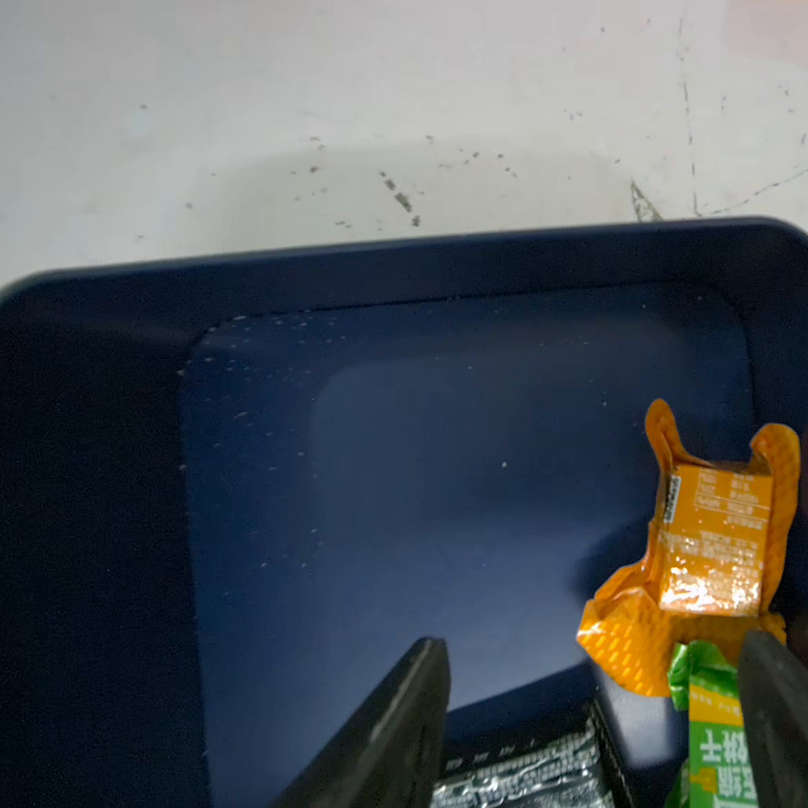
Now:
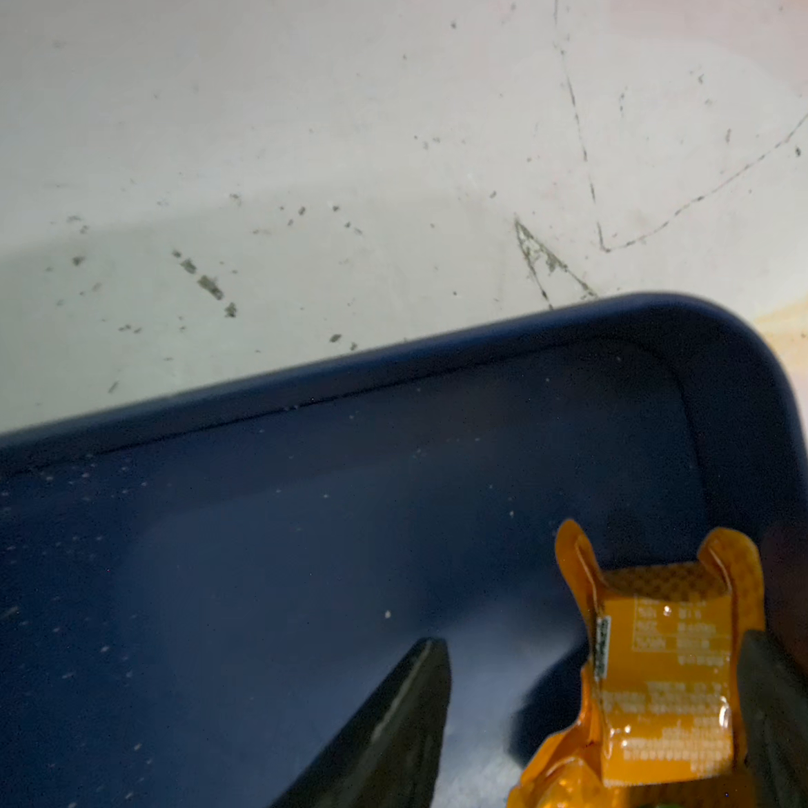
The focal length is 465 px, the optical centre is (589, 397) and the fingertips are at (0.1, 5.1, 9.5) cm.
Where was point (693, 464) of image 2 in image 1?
[749, 389]
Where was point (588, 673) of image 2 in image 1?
[658, 520]
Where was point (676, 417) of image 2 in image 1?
[739, 350]
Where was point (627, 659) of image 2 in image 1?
[689, 512]
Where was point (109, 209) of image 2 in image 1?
[339, 135]
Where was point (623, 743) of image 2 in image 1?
[678, 579]
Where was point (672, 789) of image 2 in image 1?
[708, 626]
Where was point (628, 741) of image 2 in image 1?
[682, 577]
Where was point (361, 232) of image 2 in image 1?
[517, 176]
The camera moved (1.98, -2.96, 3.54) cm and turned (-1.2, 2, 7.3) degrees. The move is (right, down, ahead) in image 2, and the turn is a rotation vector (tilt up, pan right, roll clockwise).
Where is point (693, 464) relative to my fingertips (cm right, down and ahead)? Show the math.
In image 1: (749, 389)
Lens distortion: small
Without the rotation = (749, 389) rotated by (1.2, -2, -7.3) degrees = (728, 360)
Shift in y = 360 - 464 = -104 px
Pixels from centre = 360 - 397 = -37 px
Depth = (focal length · move down - pixels from centre · move ahead) / shift = (465 · (-2.96) - (-37) · 3.54) / (-104) = (-1376.4 - (-130.98)) / (-104) = -1245.42 / (-104) = 12.0 cm
Right of the camera = (x - centre x) · depth / focal length = (693 - 589) · 12.0 / 465 = 2.7 cm
Down from the camera = (y - centre y) · depth / focal length = (464 - 397) · 12.0 / 465 = 1.7 cm
From the fingertips = (right, down, depth) - fingertips = (2.7, 1.7, 12.0) - (0.1, 5.1, 9.5) = (2.6, -3.4, 2.5) cm
Is that point where the fingertips would close? no
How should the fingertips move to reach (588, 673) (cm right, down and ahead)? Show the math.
In image 1: (658, 520)
Lens distortion: small
Without the rotation = (658, 520) rotated by (1.2, -2, -7.3) degrees = (655, 500)
Shift in y = 500 - 673 = -173 px
Pixels from centre = 500 - 397 = 103 px
Depth = (focal length · move down - pixels from centre · move ahead) / shift = (465 · (-2.96) - 103 · 3.54) / (-173) = (-1376.4 - 364.62) / (-173) = -1741.02 / (-173) = 10.1 cm
Right of the camera ≈ 0.0 cm
Down from the camera ≈ 5.6 cm
From the fingertips = (right, down, depth) - fingertips = (0.0, 5.6, 10.1) - (0.1, 5.1, 9.5) = (-0.1, 0.5, 0.6) cm
Is that point where the fingertips would close? yes
